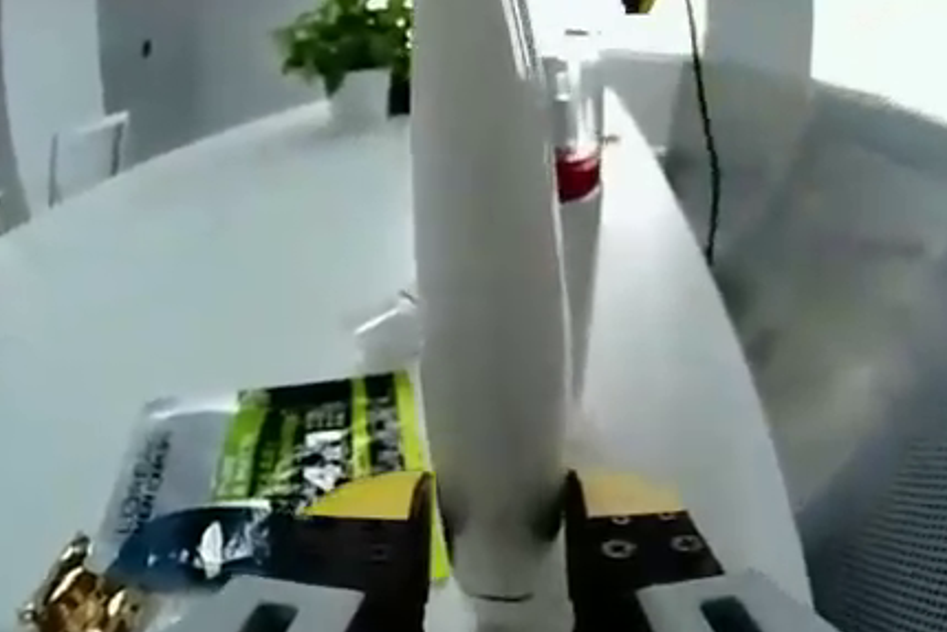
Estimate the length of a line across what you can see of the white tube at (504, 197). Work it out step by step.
True size ~ 2.2 cm
Edge pixels: (414, 202), (555, 195)
Size in pixels = sqrt((555 - 414)**2 + (202 - 195)**2) = 141 px
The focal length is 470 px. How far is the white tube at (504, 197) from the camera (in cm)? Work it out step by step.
Distance = focal length * true size / size in pixels = 470 * 2.2 / 141 = 7.3 cm
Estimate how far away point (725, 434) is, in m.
0.192
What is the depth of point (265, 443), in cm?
19.0
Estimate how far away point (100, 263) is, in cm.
39.1
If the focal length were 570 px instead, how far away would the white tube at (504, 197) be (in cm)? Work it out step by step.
Distance = focal length * true size / size in pixels = 570 * 2.2 / 141 = 8.9 cm
